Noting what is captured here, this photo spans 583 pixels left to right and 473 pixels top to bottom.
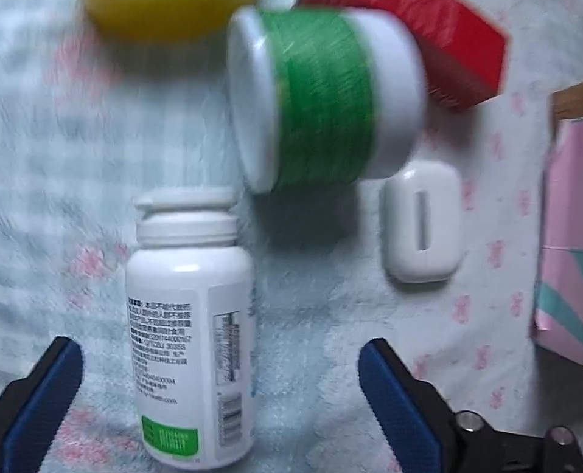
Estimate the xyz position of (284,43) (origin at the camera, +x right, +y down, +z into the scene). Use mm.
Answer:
(0, -65, 116)

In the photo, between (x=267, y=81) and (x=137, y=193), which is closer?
(x=267, y=81)

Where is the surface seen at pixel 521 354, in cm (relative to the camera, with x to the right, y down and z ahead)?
(16.3, 7.8, 21.4)

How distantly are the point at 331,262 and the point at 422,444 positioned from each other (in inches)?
4.38

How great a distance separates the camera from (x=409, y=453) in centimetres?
8.4

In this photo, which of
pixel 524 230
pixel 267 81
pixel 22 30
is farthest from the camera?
pixel 524 230

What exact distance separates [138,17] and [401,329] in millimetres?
202

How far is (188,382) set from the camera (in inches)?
5.25

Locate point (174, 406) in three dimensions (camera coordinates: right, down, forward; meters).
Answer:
(-0.044, 0.068, 0.133)

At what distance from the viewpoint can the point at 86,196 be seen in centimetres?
15.0

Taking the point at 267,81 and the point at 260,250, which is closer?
the point at 267,81

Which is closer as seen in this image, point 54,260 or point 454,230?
point 54,260

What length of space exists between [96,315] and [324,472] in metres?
0.150

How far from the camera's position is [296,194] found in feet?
0.592

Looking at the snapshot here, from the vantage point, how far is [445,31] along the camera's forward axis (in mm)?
160

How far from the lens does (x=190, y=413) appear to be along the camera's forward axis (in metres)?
0.134

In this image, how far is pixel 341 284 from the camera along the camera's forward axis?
0.602 ft

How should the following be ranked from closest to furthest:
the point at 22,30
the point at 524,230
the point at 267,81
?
the point at 267,81
the point at 22,30
the point at 524,230

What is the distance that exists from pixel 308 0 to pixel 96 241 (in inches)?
6.23

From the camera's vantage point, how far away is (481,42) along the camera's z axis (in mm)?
165

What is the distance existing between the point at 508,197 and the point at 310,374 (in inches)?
6.33

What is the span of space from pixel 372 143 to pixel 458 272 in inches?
4.32

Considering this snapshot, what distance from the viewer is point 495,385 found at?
0.210 meters
